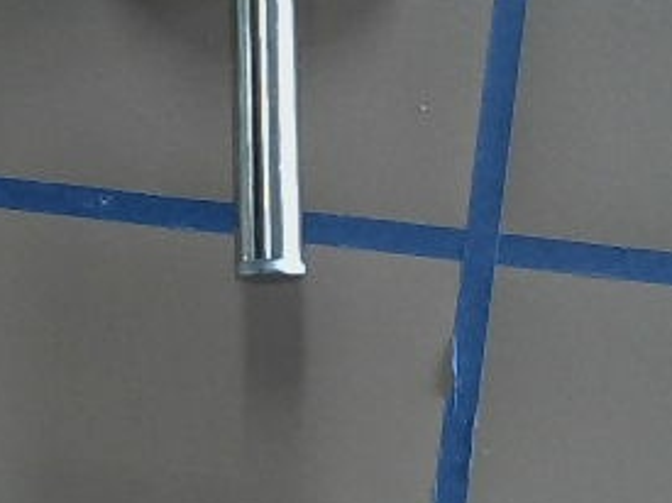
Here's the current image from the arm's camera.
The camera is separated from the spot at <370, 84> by 13.9 in.
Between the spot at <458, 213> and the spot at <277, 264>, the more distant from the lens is the spot at <458, 213>.
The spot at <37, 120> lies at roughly 14.0 in from the camera.
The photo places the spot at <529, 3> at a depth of 13.8 in.
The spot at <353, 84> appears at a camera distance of 13.9 in.
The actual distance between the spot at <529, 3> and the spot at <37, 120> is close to 6.2 in.
